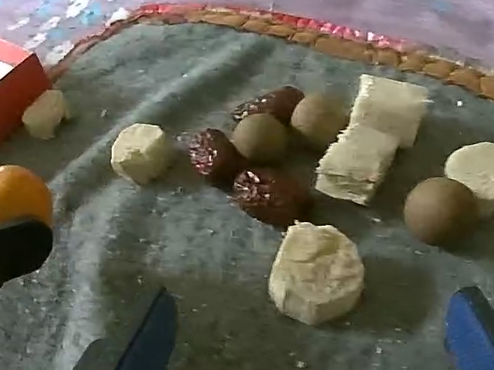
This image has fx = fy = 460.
[request] Suppose the planner flips the frame vertically. Which side, left or right, holds the small orange fruit at (8, 192)?
[reply] left
[request] If the small orange fruit at (8, 192) stays put and the brown round fruit at (438, 209) is nudged sideways toward it, is the brown round fruit at (438, 209) nudged right or left?
[reply] left
[request] In photo terms, if a rope tied to the brown round fruit at (438, 209) is pulled rightwards, does the brown round fruit at (438, 209) move toward the centre or away from the centre?
[reply] away from the centre
